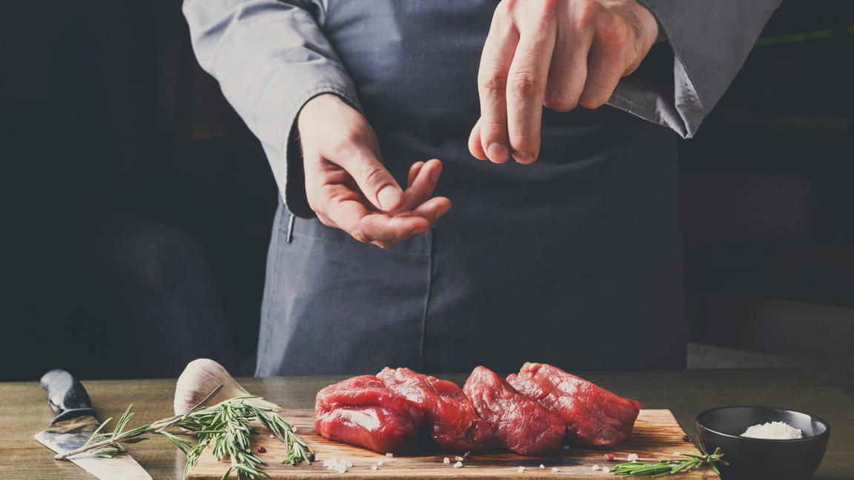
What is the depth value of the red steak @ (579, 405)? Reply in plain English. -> The depth of the red steak @ (579, 405) is 99.9 cm.
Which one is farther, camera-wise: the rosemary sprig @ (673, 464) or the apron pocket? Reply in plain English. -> Of the rosemary sprig @ (673, 464) and the apron pocket, the one farther from the camera is the apron pocket.
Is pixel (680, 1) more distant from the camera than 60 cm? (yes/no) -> Yes
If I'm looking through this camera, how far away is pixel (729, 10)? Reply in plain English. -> In this image, the depth of pixel (729, 10) is roughly 116.0 cm.
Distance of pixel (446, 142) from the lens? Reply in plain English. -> Pixel (446, 142) is at a depth of 136.9 cm.
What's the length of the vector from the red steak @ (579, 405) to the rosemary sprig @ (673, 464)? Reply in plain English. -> The 3D distance between the red steak @ (579, 405) and the rosemary sprig @ (673, 464) comes to 8.3 cm.
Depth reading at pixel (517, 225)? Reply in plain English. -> The picture puts pixel (517, 225) at a depth of 137.0 cm.
